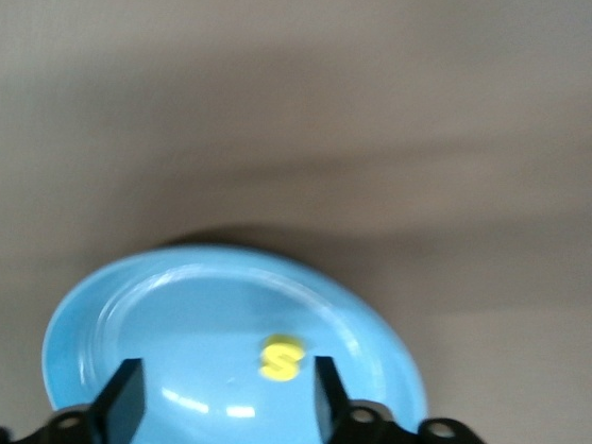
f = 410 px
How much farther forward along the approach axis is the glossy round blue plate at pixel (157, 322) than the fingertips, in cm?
5.1
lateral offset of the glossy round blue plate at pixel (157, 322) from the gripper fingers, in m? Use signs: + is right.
-0.041
